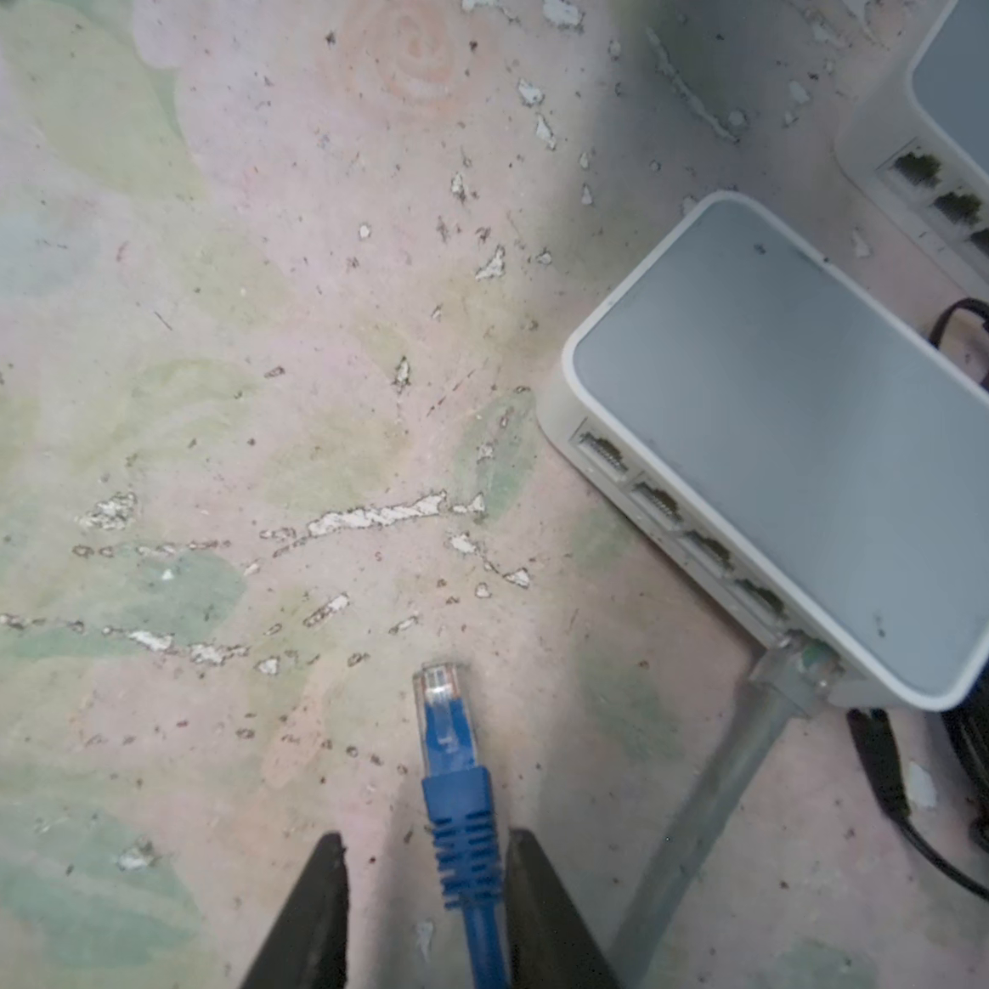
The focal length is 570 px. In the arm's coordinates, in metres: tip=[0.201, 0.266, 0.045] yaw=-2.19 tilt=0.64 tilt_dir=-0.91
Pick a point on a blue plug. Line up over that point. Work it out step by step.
Blue plug: at (449, 733)
Where the gripper would land: (378, 798)
Offset right in the picture ≈ 0.011 m
Offset up in the picture ≈ 0.015 m
Picture right, in the arm's axes = (cos(yaw), sin(yaw)) = (cos(-2.19), sin(-2.19)) = (-0.580, -0.814)
Picture up, in the arm's axes = (-sin(yaw), cos(yaw)) = (0.814, -0.580)
Move = offset right * picture right + offset up * picture up = 0.011 * (-0.580, -0.814) + 0.015 * (0.814, -0.580) = (0.006, -0.018) m
Target = tip + move = (0.201, 0.266) + (0.006, -0.018) = (0.207, 0.248) m
Length of the move = sqrt(0.006^2 + (-0.018)^2) = 0.019 m
Lined up to begin with (within 0.02 m)? 0.019 < 0.02, so yes
